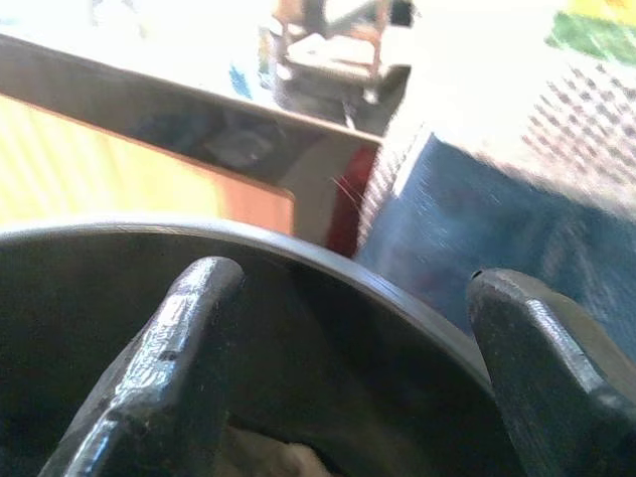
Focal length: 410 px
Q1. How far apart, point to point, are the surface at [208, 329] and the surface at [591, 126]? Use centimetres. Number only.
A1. 19.2

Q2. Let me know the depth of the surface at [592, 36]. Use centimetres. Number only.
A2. 16.2

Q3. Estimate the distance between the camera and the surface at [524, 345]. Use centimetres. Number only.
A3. 7.5

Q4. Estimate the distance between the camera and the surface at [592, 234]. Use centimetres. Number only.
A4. 21.7

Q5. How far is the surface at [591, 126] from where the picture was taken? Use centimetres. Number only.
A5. 18.3

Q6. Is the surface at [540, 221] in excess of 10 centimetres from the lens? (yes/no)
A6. Yes

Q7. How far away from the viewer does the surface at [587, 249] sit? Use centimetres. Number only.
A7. 22.4

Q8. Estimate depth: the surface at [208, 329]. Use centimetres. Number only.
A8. 7.2

